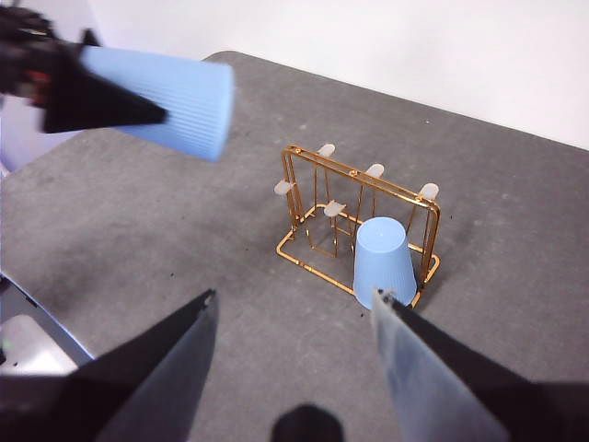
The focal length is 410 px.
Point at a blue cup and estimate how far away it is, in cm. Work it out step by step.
Position in the image: (383, 266)
Opposite edges: (354, 265), (410, 259)
Size in the image = √((410 - 354)² + (265 - 259)²) = 56 px
True size ≈ 6.6 cm
Depth = focal length × true size / size in the image = 410 × 6.6 / 56 = 48.3 cm
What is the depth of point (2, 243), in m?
0.71
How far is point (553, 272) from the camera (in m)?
0.59
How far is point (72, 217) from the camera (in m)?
0.74
